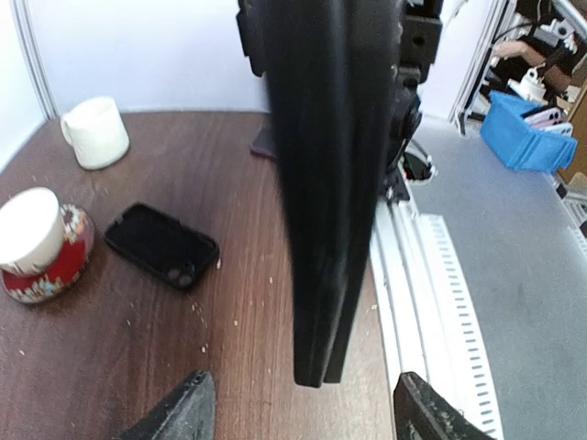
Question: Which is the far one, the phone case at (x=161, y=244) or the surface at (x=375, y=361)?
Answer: the phone case at (x=161, y=244)

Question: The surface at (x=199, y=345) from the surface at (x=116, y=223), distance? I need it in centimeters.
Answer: about 20.7 centimeters

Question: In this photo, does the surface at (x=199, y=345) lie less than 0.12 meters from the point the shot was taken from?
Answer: no

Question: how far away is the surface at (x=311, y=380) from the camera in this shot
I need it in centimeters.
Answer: about 10.9 centimeters

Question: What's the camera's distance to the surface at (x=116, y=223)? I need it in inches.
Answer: about 14.3 inches

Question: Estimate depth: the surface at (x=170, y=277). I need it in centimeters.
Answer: about 32.6 centimeters

